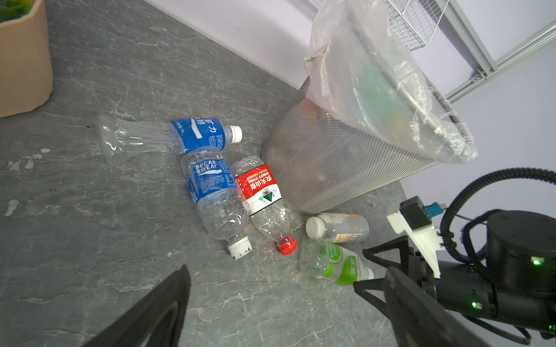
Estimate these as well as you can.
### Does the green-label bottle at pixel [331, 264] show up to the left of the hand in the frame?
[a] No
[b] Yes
[a] No

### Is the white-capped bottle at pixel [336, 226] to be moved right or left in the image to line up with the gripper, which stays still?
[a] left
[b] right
[a] left

